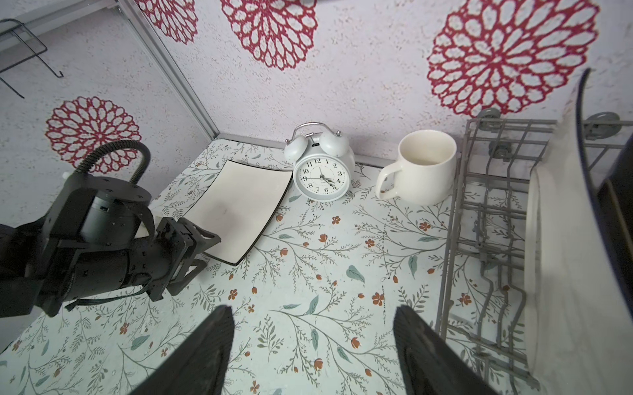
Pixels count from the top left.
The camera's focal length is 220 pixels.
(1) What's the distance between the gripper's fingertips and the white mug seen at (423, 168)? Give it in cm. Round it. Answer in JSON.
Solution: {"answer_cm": 29}
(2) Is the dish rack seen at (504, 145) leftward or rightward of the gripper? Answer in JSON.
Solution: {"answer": "right"}
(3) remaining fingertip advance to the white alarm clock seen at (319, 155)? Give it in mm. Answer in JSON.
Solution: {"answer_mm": 279}
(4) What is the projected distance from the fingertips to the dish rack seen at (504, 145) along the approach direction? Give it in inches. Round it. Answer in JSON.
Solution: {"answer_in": 11}
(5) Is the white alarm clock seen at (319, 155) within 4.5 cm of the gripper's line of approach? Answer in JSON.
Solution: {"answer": true}
